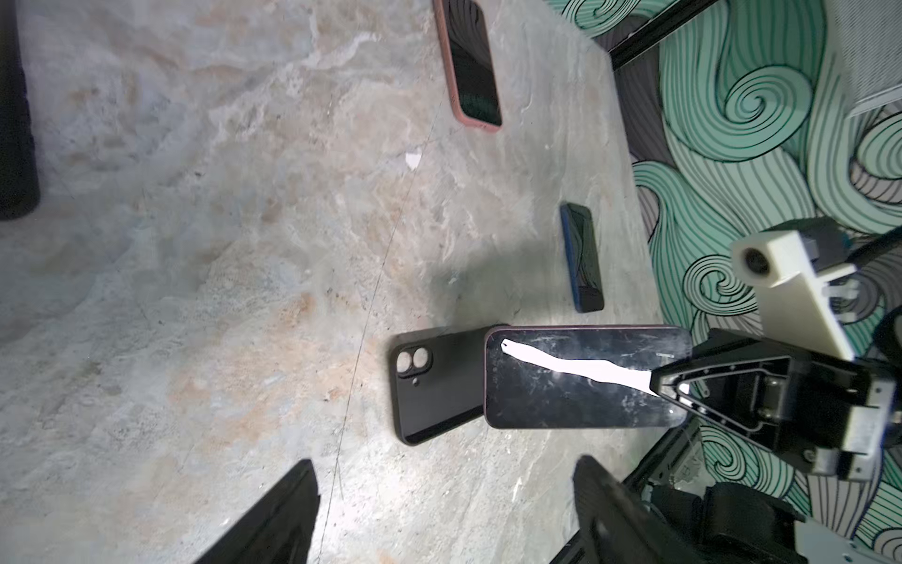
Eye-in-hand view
<question>Give the along-axis distance from the fingertip plane to the blue case at (583,264). Tell me briefly.</question>
<answer>36 cm forward.</answer>
<question>My fingers vs the blue case at (583,264): how far apart, left to right? Answer in a sentence.</question>
<answer>It comes to 20 cm to the right.</answer>
